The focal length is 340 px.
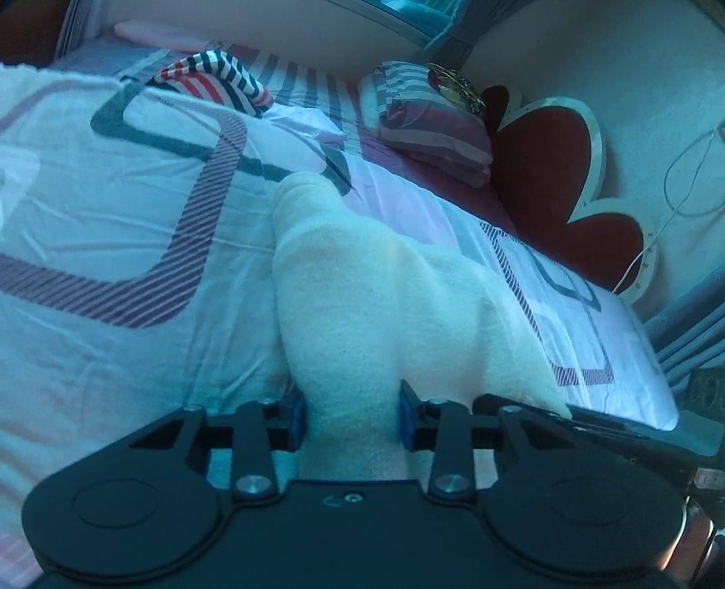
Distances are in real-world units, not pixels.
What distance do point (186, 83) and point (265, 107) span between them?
220mm

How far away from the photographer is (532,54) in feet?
4.09

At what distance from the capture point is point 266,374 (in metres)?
0.17

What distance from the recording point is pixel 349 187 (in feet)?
0.95

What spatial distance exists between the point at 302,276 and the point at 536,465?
11.8cm

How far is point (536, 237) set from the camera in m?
1.13

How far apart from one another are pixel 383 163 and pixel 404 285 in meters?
0.94

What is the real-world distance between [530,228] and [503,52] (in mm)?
1084

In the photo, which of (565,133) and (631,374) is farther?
(565,133)

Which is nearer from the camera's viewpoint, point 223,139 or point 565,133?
point 223,139

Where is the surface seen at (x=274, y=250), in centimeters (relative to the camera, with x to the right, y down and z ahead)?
(-5.1, -3.6, 20.7)

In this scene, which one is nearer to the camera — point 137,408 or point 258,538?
point 258,538

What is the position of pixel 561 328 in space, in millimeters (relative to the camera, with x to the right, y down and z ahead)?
(263, 26, 371)

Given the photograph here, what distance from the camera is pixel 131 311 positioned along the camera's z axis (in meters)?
0.14

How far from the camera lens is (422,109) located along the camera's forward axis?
3.415 feet

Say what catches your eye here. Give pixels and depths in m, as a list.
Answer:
- red headboard (557, 181): 1.055 m
- striped pillow (434, 122): 1.050 m
- patterned bedsheet (113, 236): 0.153 m
- cream knitted garment (362, 290): 0.145 m

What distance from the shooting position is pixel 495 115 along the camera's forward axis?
54.24 inches

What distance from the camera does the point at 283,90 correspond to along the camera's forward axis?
1.02 metres
